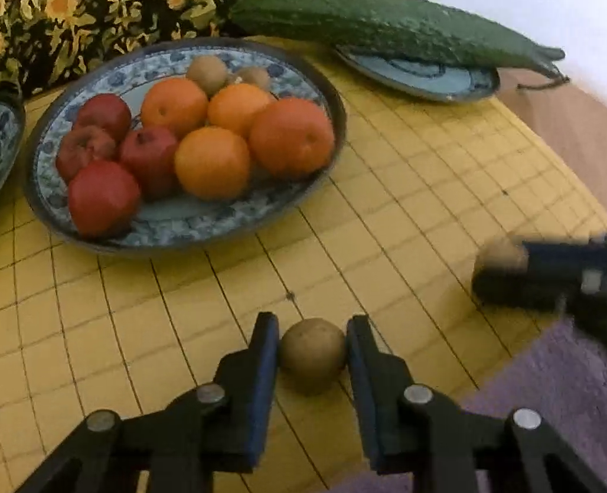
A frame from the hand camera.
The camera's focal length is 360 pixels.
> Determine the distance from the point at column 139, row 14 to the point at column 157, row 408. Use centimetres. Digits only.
26
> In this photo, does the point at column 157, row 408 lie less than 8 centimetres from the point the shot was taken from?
no
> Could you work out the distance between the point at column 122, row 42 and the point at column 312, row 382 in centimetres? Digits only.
27
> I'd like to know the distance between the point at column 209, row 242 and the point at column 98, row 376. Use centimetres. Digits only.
7
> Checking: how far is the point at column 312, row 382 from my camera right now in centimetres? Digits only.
11
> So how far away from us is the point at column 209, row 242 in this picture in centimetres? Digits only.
13
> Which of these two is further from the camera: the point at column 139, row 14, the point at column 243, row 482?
point at column 139, row 14
